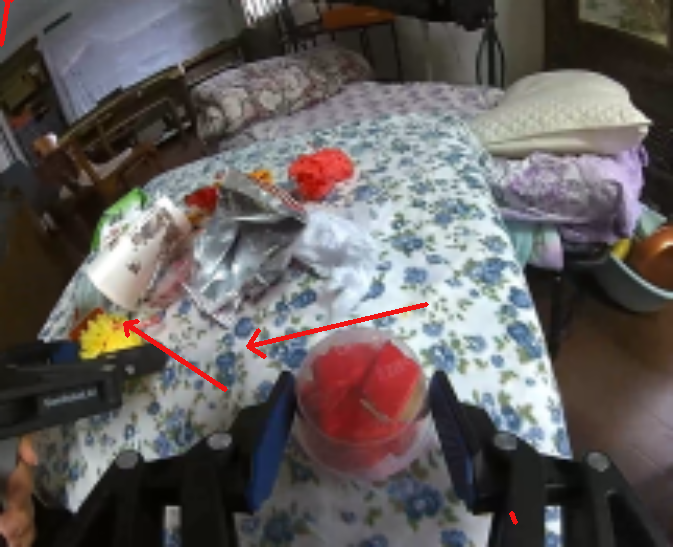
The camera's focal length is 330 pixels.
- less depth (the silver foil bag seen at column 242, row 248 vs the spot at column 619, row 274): silver foil bag seen at column 242, row 248
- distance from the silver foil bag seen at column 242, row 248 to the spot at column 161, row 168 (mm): 1597
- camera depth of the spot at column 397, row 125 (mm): 388
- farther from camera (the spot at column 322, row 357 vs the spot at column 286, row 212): spot at column 286, row 212
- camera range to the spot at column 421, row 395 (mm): 98
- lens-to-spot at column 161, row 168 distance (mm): 1443
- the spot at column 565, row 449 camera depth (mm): 102
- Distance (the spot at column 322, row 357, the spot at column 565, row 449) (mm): 116
